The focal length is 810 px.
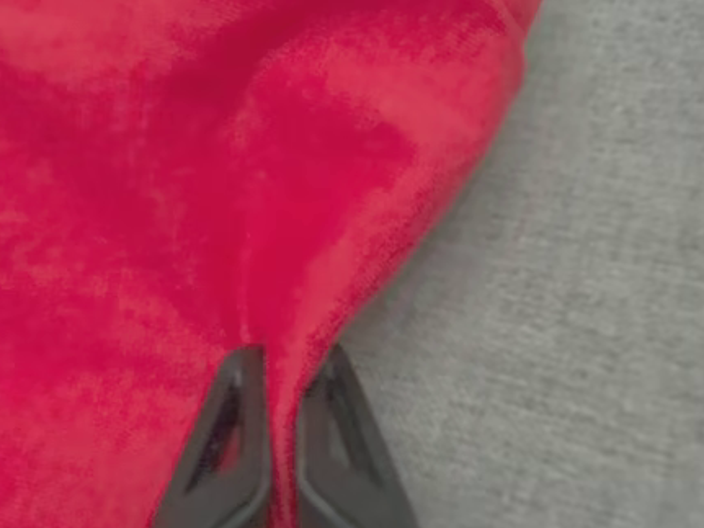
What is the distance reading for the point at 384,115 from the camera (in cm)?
10.2

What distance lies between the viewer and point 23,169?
0.341ft

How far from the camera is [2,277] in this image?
0.102 metres

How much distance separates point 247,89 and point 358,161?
1.8cm

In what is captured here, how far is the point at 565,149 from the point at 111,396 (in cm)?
7.2

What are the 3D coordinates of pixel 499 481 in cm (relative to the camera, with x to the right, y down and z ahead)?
(1.6, 2.5, 9.2)

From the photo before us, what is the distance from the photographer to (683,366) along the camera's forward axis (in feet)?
0.317

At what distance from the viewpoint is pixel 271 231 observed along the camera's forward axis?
10.3 centimetres

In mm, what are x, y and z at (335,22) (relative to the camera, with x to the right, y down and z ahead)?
(-3, -31, 106)

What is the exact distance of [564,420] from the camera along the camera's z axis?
0.095 m

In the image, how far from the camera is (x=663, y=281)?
104mm

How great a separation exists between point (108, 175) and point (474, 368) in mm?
53

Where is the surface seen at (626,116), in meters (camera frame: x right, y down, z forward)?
(0.039, -0.021, 0.121)

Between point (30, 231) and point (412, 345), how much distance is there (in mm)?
52

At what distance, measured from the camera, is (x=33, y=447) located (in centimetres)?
9.5

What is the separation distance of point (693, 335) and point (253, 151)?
58 millimetres

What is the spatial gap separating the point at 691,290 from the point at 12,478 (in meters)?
0.086

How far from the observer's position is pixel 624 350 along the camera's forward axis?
9.9cm
